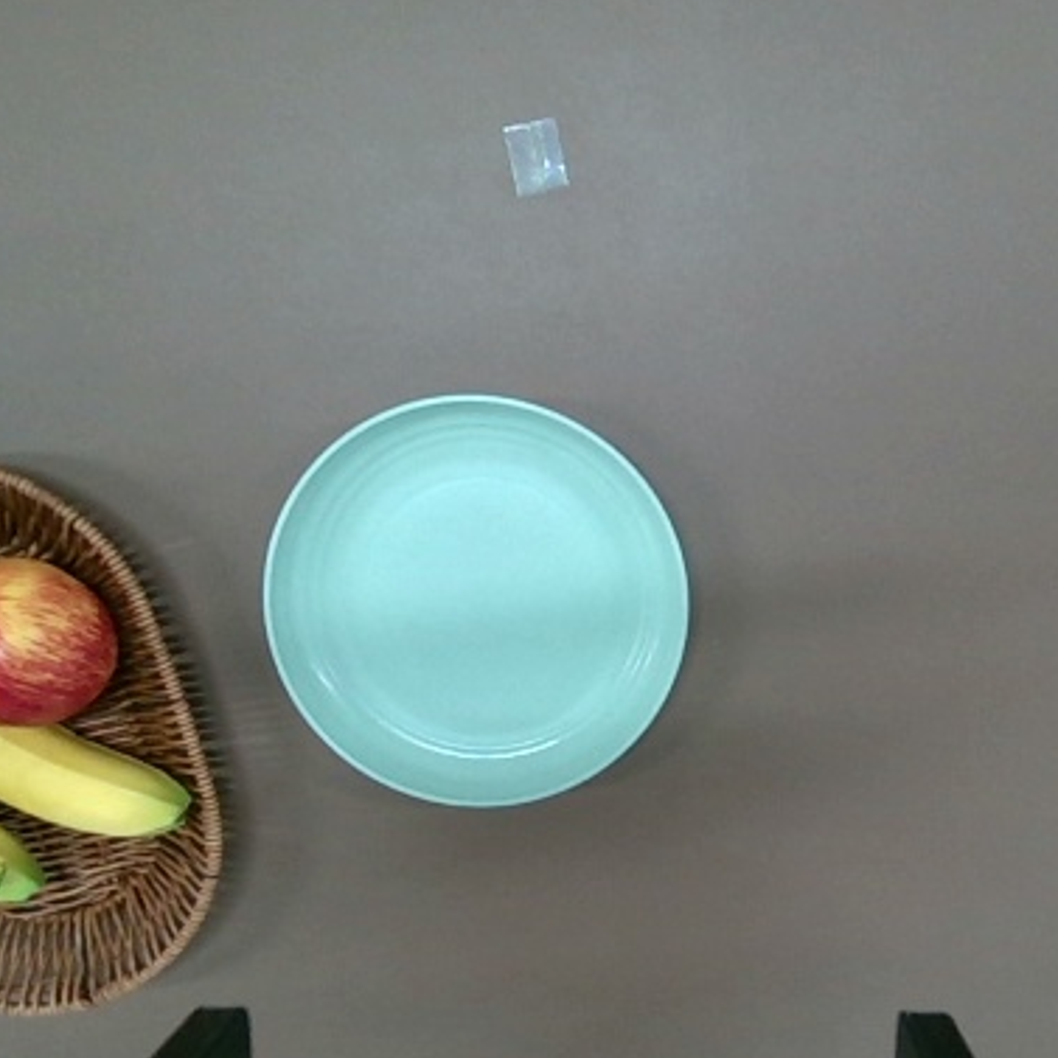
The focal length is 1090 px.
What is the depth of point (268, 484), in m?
0.519
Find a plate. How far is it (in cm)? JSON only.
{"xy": [472, 571], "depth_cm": 52.8}
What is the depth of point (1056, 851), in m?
0.577
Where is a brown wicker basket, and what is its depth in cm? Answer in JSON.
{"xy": [122, 905], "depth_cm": 55.0}
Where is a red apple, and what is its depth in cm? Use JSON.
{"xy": [15, 646], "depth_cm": 45.7}
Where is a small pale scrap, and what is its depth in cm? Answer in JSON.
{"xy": [534, 147], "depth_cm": 49.0}
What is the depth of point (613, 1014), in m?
0.589
